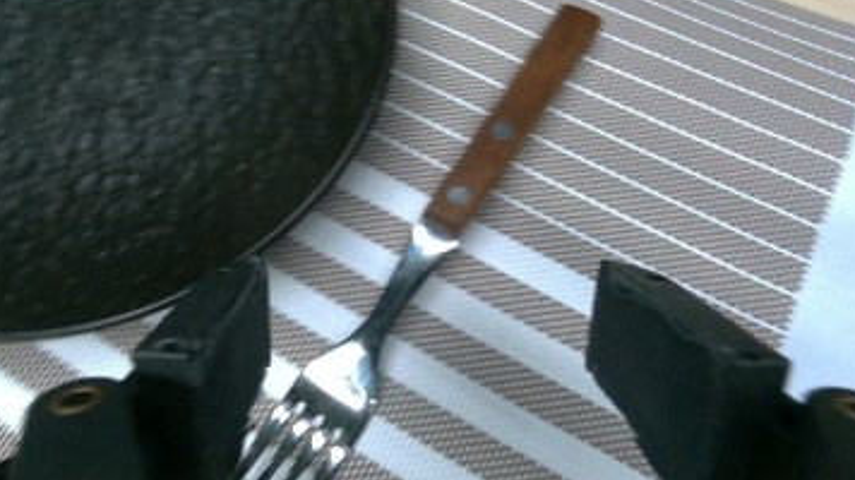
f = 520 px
Question: Pick the item nearer the photo's right edge: the fork at <313, 426> or the brown wooden handle at <474, 178>?
Answer: The brown wooden handle.

Question: If the fork at <313, 426> is nudged a bit to the left in the camera view, does the horizontal gap between it and the brown wooden handle at <474, 178> shrink?
Answer: No.

Question: In OpenGL-style texture coordinates with v = 0 at the bottom of the image, which has the smaller v, the fork at <313, 426> or the brown wooden handle at <474, 178>?
Answer: The fork.

